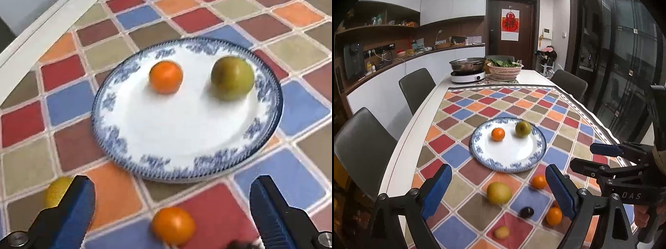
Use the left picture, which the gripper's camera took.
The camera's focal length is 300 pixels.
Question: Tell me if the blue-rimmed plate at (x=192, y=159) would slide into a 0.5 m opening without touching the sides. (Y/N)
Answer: Y.

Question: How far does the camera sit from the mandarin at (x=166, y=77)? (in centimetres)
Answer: 33.9 cm.

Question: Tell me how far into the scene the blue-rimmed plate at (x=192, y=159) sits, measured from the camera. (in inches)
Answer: Estimated at 11.1 in.

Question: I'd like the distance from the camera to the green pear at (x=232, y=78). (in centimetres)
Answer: Roughly 30.8 cm from the viewpoint.

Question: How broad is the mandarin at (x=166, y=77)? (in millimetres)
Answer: 40 mm or so.

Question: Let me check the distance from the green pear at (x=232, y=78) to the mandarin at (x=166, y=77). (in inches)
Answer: Just about 3.0 in.

